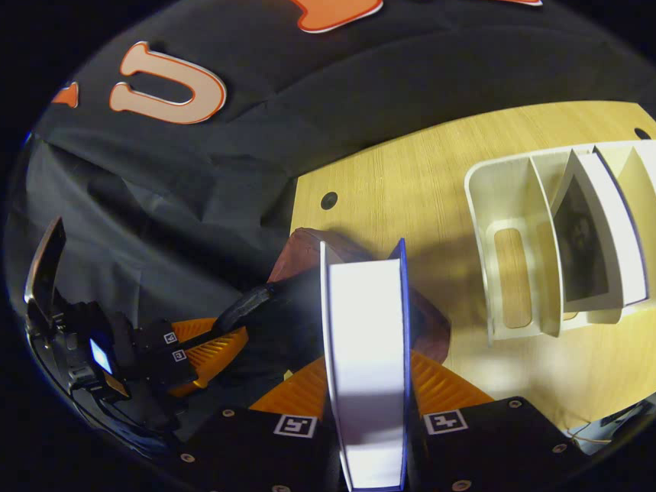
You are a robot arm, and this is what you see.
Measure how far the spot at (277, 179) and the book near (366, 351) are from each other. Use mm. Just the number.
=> 722
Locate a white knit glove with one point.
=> White knit glove not visible.
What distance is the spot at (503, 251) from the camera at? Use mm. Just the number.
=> 335
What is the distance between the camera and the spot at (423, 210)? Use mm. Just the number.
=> 463
